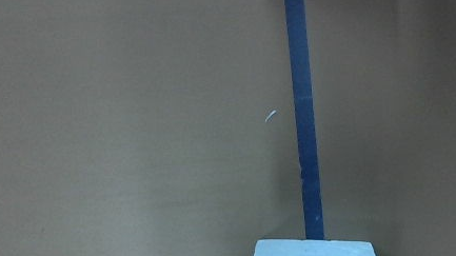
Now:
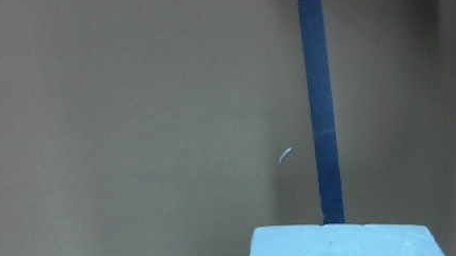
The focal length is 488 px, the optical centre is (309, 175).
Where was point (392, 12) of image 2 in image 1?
[359, 2]
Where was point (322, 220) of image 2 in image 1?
[300, 172]
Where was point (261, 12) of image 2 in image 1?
[254, 0]
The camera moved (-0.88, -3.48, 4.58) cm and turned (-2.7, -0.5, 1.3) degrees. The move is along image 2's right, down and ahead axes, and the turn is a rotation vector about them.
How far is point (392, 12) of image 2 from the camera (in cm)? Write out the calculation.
Match in image 1: (359, 2)
Lens distortion: small
With the camera's turn undone = (359, 2) rotated by (2.7, 0.5, -1.3) degrees = (360, -26)
Disparity in y = -26 − 12 = -38 px
Pixels from centre = -26 − 175 = -201 px
Depth = (focal length × move down − pixels from centre × move ahead) / disparity = (488 × (-3.48) − (-201) × 4.58) / (-38) = (-1698.24 − (-920.58)) / (-38) = -777.66 / (-38) = 20.5 cm
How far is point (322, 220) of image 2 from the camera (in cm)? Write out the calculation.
Match in image 1: (300, 172)
Lens distortion: small
With the camera's turn undone = (300, 172) rotated by (2.7, 0.5, -1.3) degrees = (304, 149)
Disparity in y = 149 − 220 = -71 px
Pixels from centre = 149 − 175 = -26 px
Depth = (focal length × move down − pixels from centre × move ahead) / disparity = (488 × (-3.48) − (-26) × 4.58) / (-71) = (-1698.24 − (-119.08)) / (-71) = -1579.16 / (-71) = 22.2 cm
